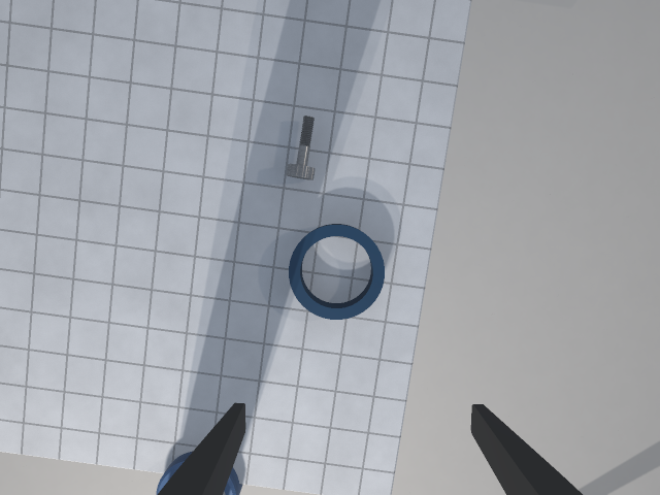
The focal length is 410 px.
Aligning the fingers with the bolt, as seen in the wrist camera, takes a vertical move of 5.2 in up.
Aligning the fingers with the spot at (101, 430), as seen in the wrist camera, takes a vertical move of 7.0 in down.
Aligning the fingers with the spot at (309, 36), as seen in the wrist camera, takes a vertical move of 10.0 in up.
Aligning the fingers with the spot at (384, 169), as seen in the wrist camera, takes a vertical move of 4.6 in up.
